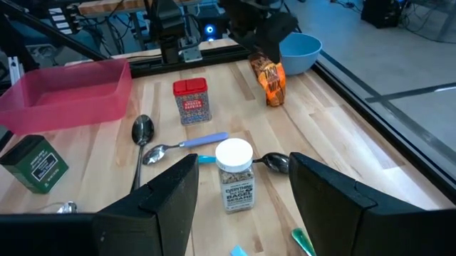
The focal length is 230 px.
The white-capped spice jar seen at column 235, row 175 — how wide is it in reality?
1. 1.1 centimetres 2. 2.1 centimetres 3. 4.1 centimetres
3
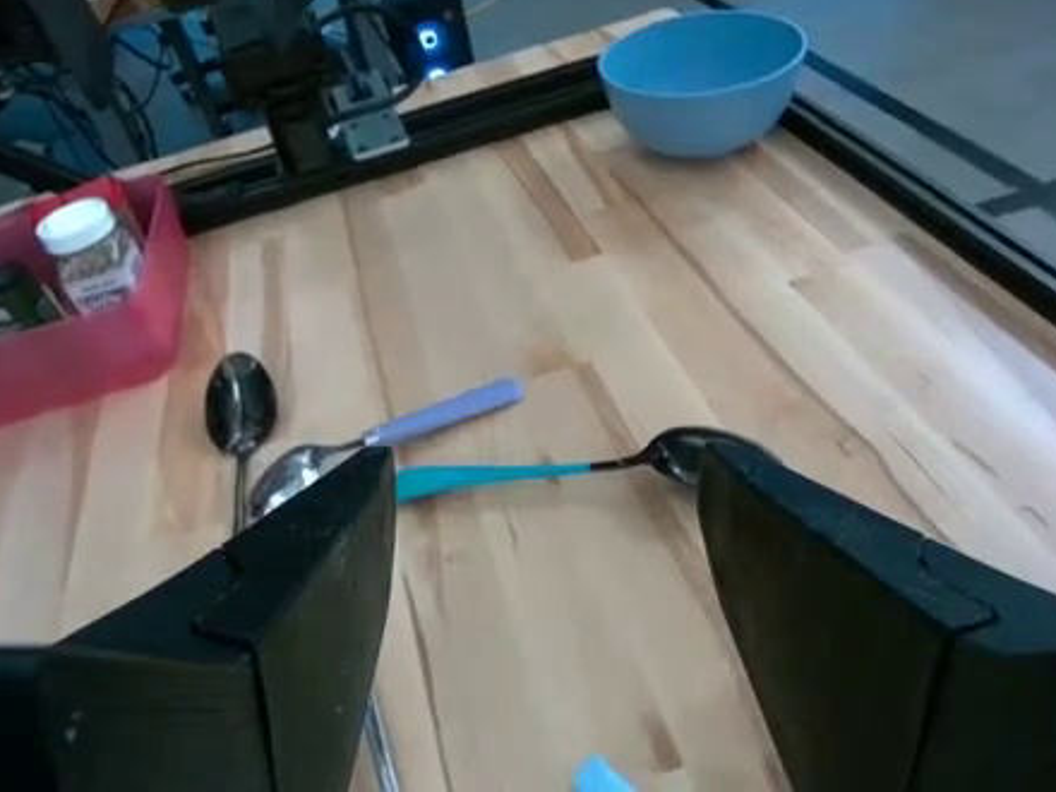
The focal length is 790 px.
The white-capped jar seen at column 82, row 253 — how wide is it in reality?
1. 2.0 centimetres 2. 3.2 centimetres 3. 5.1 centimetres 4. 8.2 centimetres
3
